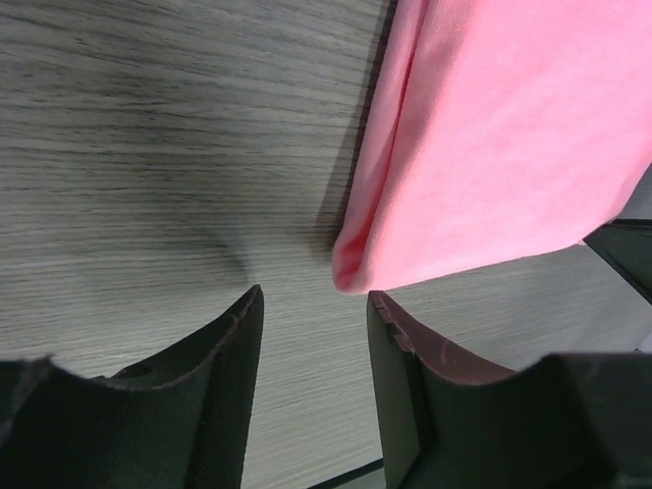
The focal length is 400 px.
Is it the point at (258, 281) or the point at (406, 129) that's farther from the camera? Tell me briefly. -> The point at (258, 281), by depth.
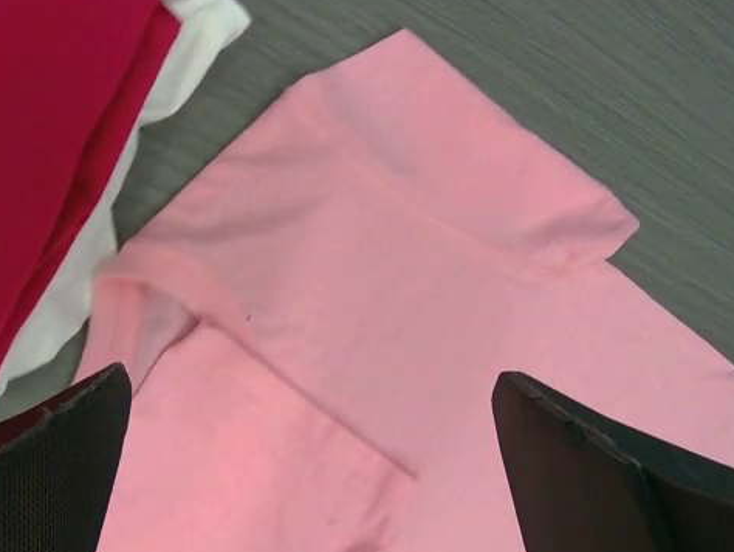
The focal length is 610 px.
Is it the point at (194, 464) or the point at (505, 312) that's farther from the camera? Tell me briefly. -> The point at (505, 312), by depth.
